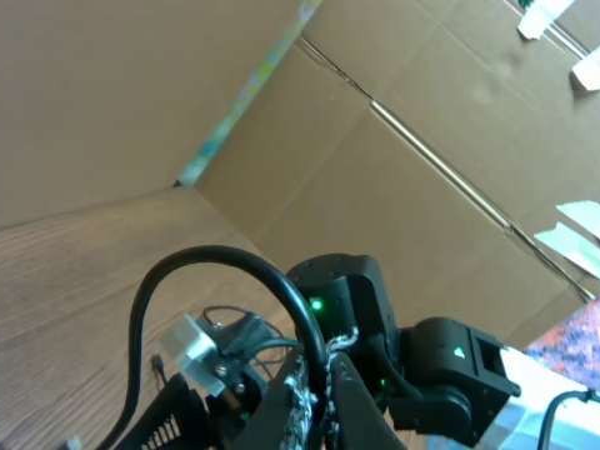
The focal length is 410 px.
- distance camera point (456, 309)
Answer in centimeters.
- around 87.6 cm
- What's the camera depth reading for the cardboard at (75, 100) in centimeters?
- around 54.6 cm
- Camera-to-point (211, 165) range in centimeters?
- around 100.4 cm
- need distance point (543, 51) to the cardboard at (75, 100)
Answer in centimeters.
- around 76.7 cm
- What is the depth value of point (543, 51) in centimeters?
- around 70.7 cm
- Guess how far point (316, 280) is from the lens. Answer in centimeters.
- around 29.1 cm
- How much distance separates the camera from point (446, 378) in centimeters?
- around 26.5 cm
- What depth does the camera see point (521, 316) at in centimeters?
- around 83.3 cm
